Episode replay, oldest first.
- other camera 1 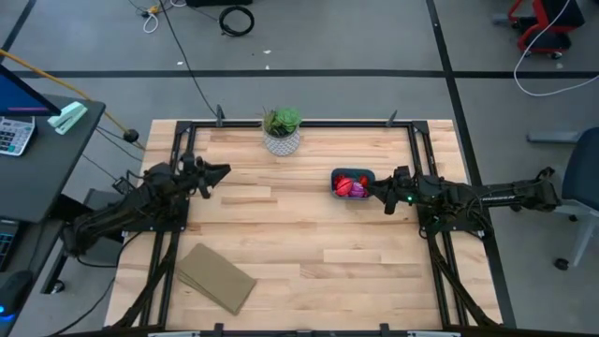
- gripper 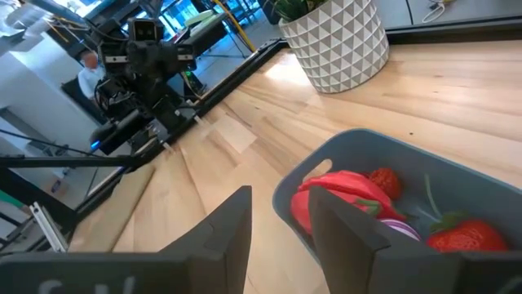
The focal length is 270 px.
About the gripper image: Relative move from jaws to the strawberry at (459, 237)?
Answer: Right by 102 mm, down by 42 mm and forward by 25 mm
